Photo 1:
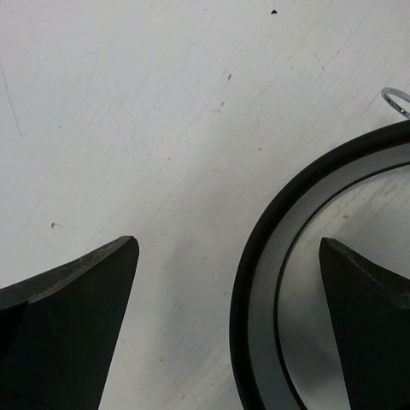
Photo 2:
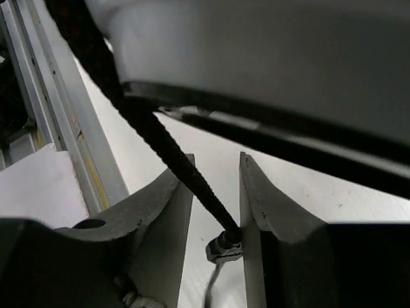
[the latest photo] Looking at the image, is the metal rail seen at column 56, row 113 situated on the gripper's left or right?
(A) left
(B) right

(A) left

